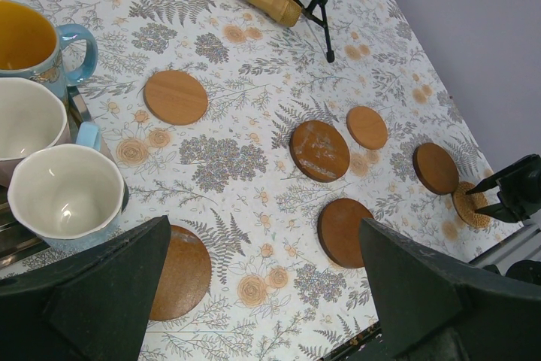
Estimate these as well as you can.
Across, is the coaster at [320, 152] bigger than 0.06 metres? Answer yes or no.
Yes
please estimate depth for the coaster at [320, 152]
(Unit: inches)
Roughly 20.8 inches
